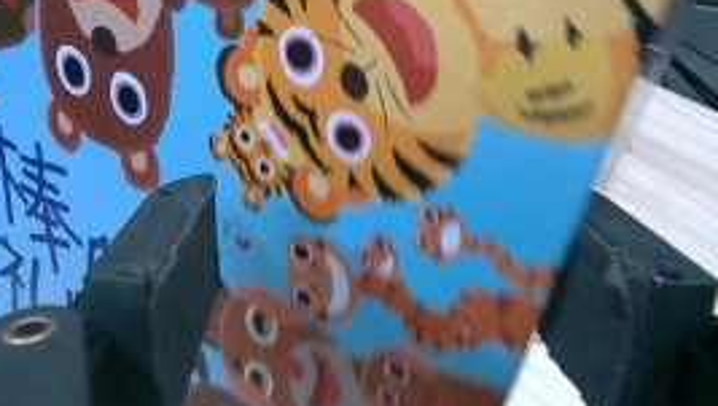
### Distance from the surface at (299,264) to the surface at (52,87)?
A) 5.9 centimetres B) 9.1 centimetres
B

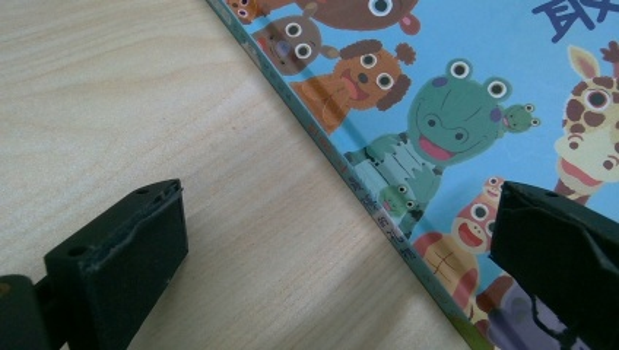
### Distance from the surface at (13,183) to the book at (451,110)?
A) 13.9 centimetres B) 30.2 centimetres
A

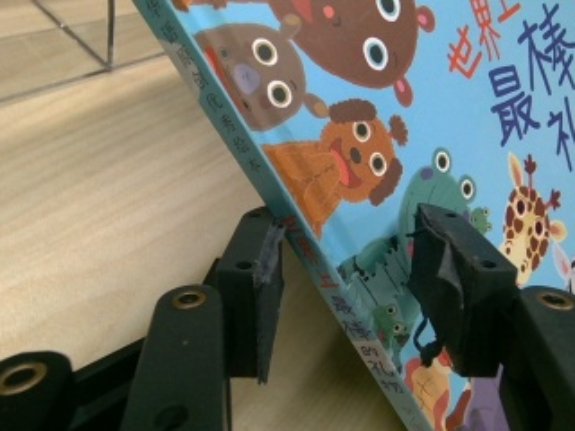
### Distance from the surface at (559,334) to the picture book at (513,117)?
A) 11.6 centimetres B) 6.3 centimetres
A

